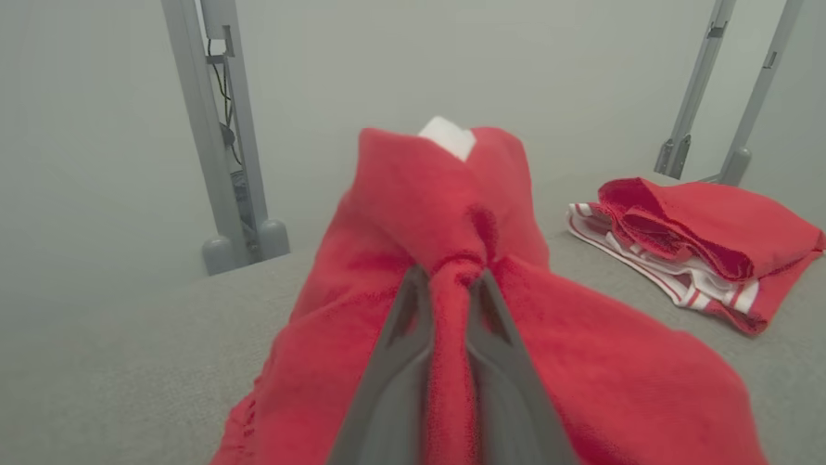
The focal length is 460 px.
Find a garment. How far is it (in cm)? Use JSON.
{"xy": [721, 246], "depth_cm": 32.7}
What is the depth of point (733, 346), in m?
0.298
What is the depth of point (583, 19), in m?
0.766
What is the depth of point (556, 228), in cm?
42.1
